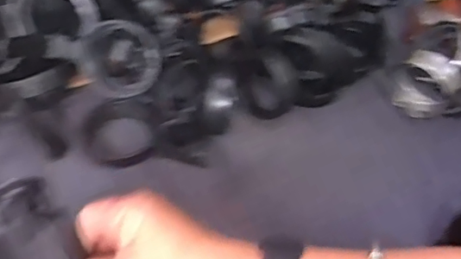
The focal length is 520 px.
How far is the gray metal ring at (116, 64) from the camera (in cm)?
49.1
